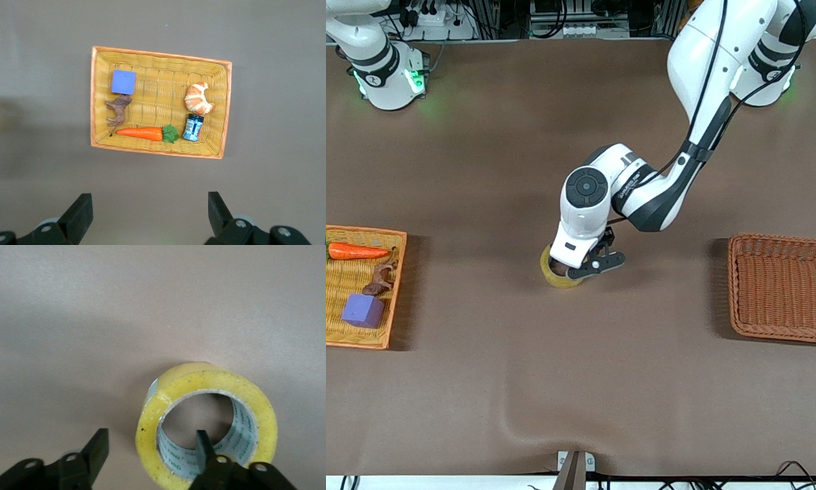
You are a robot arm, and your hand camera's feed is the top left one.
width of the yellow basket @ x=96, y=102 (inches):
15.6
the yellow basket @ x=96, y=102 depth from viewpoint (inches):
22.1
